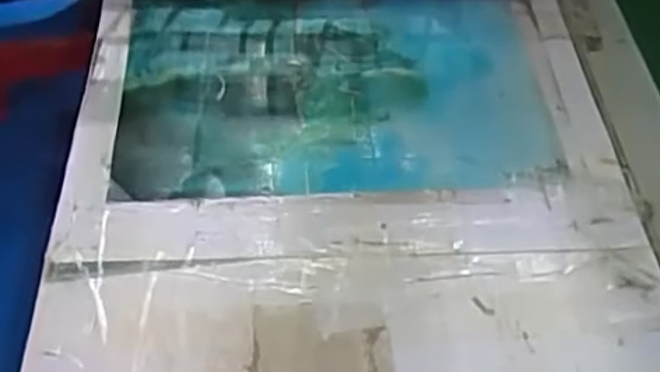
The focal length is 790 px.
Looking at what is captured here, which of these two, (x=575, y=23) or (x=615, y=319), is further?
(x=575, y=23)

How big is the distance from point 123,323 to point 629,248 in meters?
0.25

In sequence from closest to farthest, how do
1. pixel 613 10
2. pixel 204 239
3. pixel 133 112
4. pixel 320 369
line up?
1. pixel 320 369
2. pixel 204 239
3. pixel 133 112
4. pixel 613 10

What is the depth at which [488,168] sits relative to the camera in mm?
426

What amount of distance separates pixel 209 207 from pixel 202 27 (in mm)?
135

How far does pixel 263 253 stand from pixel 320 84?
119mm

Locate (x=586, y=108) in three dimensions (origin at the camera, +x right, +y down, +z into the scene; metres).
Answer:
(0.152, -0.046, 0.453)

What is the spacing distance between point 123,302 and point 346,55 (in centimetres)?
19.7

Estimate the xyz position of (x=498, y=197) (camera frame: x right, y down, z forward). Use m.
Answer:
(0.090, 0.006, 0.417)

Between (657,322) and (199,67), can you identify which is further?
(199,67)

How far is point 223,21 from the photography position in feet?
1.60

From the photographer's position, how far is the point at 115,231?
0.39 m

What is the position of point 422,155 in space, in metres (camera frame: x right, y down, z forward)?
(0.051, -0.017, 0.428)

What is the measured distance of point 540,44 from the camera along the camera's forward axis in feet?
1.61

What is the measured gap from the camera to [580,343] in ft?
1.20

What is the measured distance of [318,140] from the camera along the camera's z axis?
1.423 ft

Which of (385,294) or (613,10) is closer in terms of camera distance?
(385,294)

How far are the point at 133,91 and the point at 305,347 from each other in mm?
183

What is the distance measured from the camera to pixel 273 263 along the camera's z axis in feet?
1.26

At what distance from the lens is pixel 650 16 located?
0.67 metres

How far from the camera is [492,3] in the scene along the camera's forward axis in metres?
0.51

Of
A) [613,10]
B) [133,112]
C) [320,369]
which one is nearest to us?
[320,369]

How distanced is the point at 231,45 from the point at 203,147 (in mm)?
77
